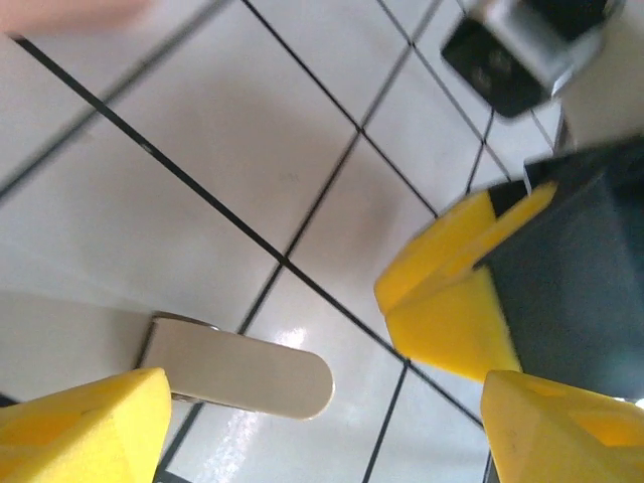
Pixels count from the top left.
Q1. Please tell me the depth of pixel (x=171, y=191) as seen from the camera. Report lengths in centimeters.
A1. 16.6 centimeters.

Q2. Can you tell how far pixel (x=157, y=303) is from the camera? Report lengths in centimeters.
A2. 15.6 centimeters.

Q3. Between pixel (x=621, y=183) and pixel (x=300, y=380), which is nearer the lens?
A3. Pixel (x=621, y=183).

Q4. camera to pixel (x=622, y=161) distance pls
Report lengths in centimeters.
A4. 10.0 centimeters.

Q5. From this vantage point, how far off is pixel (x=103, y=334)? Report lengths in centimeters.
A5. 14.3 centimeters.

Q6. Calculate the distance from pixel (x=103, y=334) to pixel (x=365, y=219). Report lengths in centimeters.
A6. 14.5 centimeters.

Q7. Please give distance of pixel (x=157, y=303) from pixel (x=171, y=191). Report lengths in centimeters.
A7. 4.6 centimeters.

